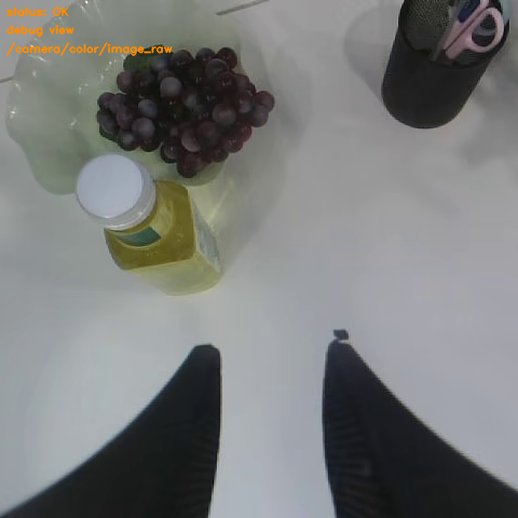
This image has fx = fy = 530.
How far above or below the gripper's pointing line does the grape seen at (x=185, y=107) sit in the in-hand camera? Moving 2.1 cm up aligns it.
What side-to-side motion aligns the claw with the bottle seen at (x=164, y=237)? Close to 6.7 cm to the left.
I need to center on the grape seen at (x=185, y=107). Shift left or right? Left, as far as I can tell.
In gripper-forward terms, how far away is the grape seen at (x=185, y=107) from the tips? Roughly 36.2 cm ahead of the tips.
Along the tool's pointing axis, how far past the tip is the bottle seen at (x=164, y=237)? 22.2 cm along the approach axis.
